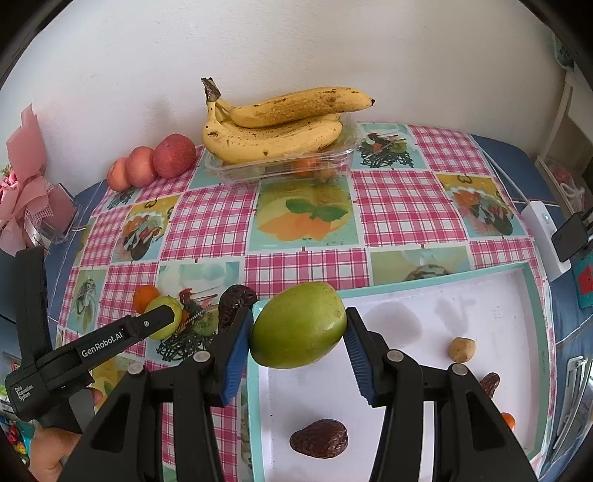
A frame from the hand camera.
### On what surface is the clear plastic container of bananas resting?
It is resting on a table covered with a patterned tablecloth.

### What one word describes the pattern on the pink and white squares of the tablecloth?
Checkered

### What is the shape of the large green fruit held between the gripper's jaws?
The fruit is a smooth, rounded oval.

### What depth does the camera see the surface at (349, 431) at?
Maybe 14.3 cm.

